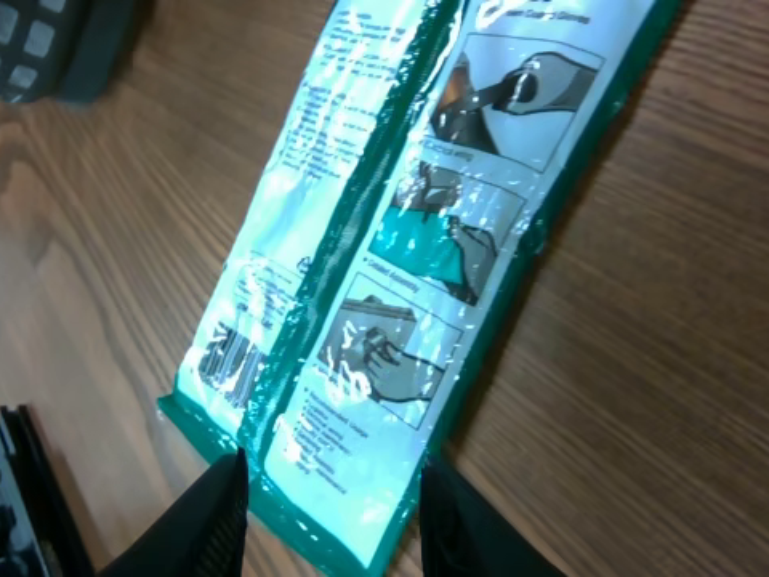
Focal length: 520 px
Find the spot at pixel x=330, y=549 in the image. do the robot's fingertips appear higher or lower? The robot's fingertips are higher in the image.
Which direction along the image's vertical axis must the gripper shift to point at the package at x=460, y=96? Shift up.
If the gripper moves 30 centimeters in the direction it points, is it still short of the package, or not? No.
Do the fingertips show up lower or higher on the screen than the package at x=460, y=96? The fingertips are lower in the picture.
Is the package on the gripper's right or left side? Right, I think.
